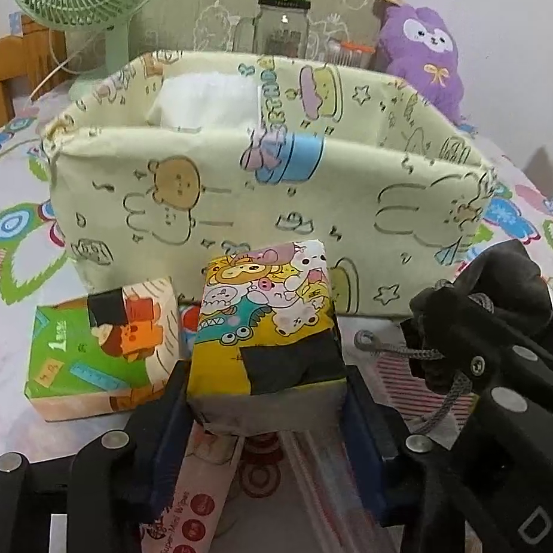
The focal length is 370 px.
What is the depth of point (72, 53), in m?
0.508
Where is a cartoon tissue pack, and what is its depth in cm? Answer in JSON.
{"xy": [268, 361], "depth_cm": 10.8}
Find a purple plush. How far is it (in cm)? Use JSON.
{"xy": [417, 48], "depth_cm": 44.0}
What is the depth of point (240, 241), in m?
0.155
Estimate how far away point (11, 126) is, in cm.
36.7
